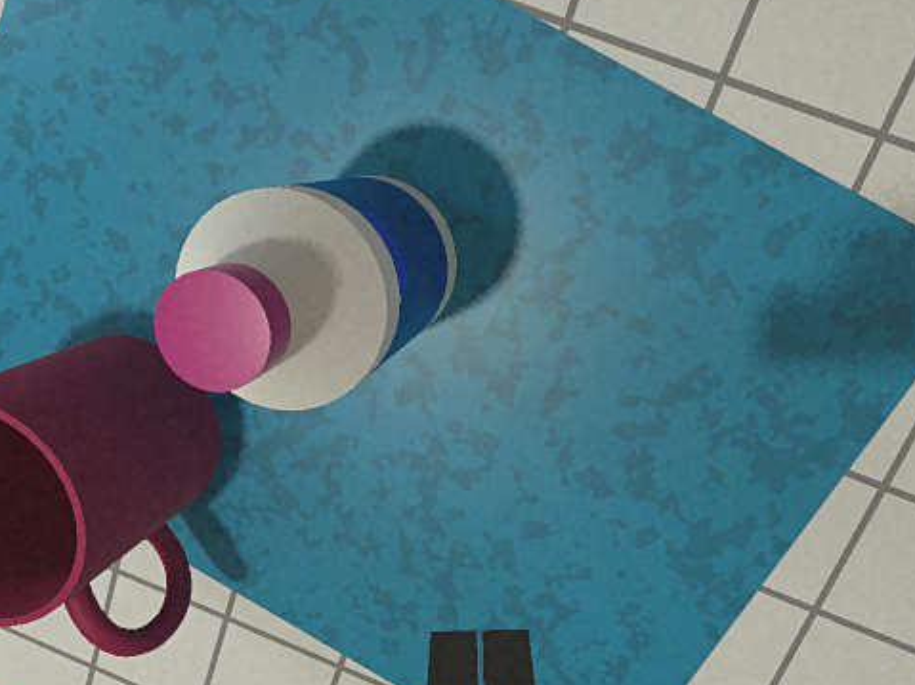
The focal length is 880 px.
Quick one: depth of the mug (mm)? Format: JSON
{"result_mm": 352}

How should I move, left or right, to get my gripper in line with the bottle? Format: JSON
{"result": "left"}

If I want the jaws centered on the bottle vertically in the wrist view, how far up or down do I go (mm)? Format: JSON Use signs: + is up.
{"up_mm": 48}

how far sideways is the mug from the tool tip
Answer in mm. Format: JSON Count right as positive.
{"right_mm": -184}

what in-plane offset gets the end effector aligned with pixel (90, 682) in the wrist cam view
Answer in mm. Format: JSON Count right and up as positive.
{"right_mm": -182, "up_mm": -169}

